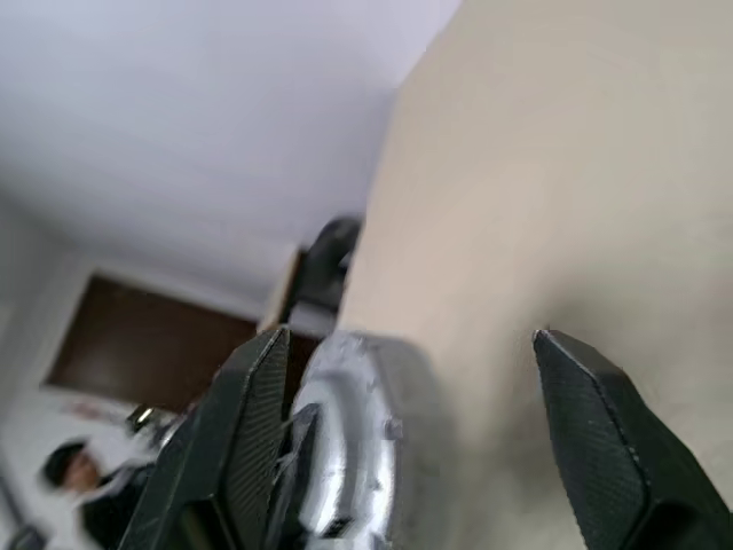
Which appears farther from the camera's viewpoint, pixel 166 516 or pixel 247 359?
pixel 247 359

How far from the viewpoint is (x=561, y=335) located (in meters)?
0.100

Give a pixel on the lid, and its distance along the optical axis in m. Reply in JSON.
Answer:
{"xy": [354, 460], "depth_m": 0.113}

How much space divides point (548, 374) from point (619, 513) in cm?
3.3

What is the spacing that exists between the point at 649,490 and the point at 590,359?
0.090 ft

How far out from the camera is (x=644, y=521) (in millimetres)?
62

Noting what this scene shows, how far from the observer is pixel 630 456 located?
6.6cm

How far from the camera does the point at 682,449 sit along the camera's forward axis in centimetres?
6.9

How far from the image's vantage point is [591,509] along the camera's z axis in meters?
0.077

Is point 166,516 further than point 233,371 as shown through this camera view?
No

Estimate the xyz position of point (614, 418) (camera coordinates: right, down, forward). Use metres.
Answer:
(0.040, 0.023, 0.071)

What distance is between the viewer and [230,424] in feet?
0.229

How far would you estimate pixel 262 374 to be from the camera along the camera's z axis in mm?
84

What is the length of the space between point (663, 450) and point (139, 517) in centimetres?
7.7

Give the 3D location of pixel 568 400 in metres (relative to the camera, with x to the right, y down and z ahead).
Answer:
(0.039, 0.024, 0.086)

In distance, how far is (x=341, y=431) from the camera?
0.119 m

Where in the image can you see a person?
[64,476]
